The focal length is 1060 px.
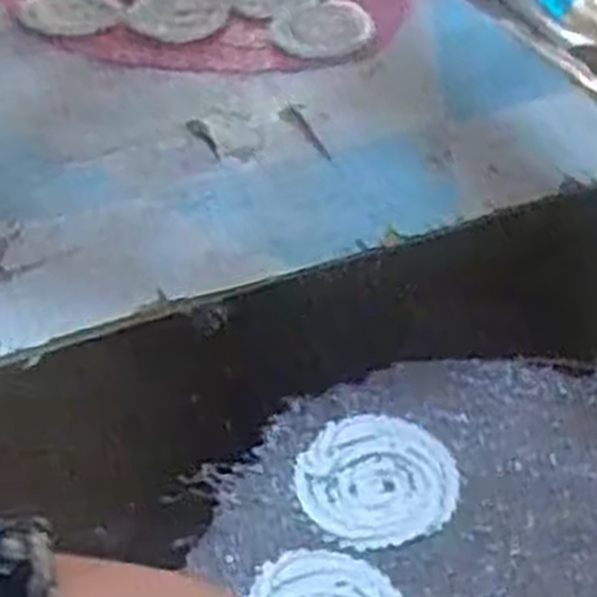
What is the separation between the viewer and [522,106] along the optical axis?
78.2 cm

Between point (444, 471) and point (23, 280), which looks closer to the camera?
point (444, 471)

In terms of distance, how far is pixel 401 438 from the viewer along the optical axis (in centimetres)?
57.0

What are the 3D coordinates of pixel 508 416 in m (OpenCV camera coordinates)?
(0.116, 0.065, 0.583)

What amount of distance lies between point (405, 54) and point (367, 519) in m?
0.437

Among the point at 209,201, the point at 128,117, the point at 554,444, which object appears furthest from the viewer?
the point at 128,117

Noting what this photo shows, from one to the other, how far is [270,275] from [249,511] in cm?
15.3

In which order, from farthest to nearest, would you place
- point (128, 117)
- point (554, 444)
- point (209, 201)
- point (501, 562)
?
1. point (128, 117)
2. point (209, 201)
3. point (554, 444)
4. point (501, 562)

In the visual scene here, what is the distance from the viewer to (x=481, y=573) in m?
0.512

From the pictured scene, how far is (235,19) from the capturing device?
0.880m

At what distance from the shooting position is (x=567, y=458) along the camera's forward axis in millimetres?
563

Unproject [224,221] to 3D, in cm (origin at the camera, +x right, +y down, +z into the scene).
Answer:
(-4.5, -4.7, 65.6)

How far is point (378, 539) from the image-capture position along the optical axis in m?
0.521

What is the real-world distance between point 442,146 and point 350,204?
9.4 cm

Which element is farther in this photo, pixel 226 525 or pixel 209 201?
pixel 209 201

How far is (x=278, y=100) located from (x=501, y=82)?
169mm

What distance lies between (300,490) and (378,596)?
0.237 ft

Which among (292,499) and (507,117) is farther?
(507,117)

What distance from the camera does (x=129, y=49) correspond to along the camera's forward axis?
0.844 meters

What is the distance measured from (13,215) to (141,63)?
0.214 meters

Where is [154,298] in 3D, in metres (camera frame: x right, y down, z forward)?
(-0.082, 0.000, 0.609)

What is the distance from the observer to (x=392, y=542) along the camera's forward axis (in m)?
0.522

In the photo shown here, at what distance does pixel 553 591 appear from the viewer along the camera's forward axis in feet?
1.656
